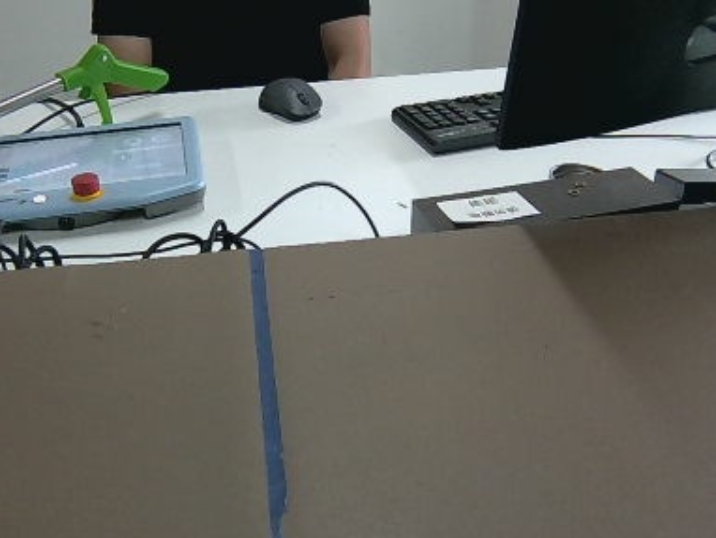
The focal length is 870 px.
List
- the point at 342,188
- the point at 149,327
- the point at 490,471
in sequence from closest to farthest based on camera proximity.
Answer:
the point at 490,471, the point at 149,327, the point at 342,188

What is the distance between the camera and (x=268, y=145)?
3.582 feet

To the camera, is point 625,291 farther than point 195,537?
Yes

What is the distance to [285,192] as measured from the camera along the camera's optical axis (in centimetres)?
97.2

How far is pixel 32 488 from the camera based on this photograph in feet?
1.45

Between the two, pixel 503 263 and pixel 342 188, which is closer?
pixel 503 263

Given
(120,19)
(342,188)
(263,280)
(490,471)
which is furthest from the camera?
(120,19)

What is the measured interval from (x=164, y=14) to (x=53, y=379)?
1056 millimetres

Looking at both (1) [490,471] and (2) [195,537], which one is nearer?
(2) [195,537]

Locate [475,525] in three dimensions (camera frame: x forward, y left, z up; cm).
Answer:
(41.9, -5.6, -12.2)

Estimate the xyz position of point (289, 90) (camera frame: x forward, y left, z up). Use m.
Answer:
(1.184, 0.094, 0.245)

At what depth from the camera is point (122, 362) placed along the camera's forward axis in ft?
1.75

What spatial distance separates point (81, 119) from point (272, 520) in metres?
0.85

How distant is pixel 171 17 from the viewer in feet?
4.73

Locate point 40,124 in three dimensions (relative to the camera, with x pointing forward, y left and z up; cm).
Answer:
(112.8, 42.1, 19.2)

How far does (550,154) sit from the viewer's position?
1.05m

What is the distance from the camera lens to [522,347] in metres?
0.54

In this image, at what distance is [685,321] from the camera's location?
1.856ft

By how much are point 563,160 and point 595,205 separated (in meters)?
0.26

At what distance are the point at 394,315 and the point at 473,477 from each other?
0.498 feet

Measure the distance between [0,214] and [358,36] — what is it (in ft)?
2.58

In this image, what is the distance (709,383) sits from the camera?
0.51 metres

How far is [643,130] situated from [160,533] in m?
0.89
